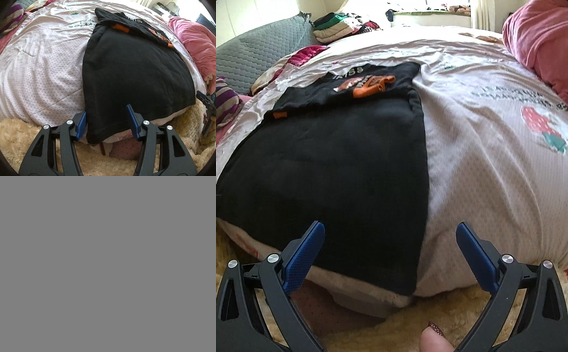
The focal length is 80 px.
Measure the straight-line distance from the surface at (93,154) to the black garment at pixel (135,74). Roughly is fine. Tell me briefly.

approx 0.17 metres

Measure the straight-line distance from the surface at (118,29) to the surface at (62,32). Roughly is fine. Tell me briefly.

approx 0.17 metres

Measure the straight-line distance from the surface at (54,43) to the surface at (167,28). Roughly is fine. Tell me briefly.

approx 0.95 metres

